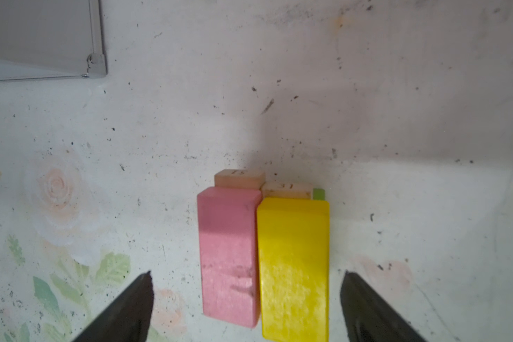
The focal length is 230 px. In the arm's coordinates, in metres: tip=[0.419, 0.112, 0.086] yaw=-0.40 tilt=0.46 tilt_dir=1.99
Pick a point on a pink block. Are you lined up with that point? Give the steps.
Pink block: pixel (227, 206)
Where the gripper would land: (253, 269)
Error right in the image ≈ -0.012 m
Error up in the image ≈ 0.026 m
Image right, in the arm's axes = (cos(yaw), sin(yaw)) = (cos(-0.40), sin(-0.40)) = (0.921, -0.389)
Image up, in the arm's axes = (-sin(yaw), cos(yaw)) = (0.389, 0.921)
Move = error right * image right + error up * image up = -0.012 * (0.921, -0.389) + 0.026 * (0.389, 0.921) = (-0.001, 0.029) m
New position = tip + move = (0.419, 0.112) + (-0.001, 0.029) = (0.418, 0.141) m
Distance to move = sqrt((-0.001)^2 + 0.029^2) = 0.029 m
Lined up (within 0.02 m)? 0.029 >= 0.02, so no
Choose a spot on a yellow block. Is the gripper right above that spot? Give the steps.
Yellow block: pixel (292, 221)
Where the gripper would land: (253, 269)
Error right in the image ≈ 0.016 m
Error up in the image ≈ 0.023 m
Image right, in the arm's axes = (cos(yaw), sin(yaw)) = (cos(-0.40), sin(-0.40)) = (0.921, -0.389)
Image up, in the arm's axes = (-sin(yaw), cos(yaw)) = (0.389, 0.921)
Move = error right * image right + error up * image up = 0.016 * (0.921, -0.389) + 0.023 * (0.389, 0.921) = (0.024, 0.015) m
New position = tip + move = (0.419, 0.112) + (0.024, 0.015) = (0.443, 0.127) m
Distance to move = sqrt(0.024^2 + 0.015^2) = 0.028 m
Lined up (within 0.02 m)? 0.028 >= 0.02, so no
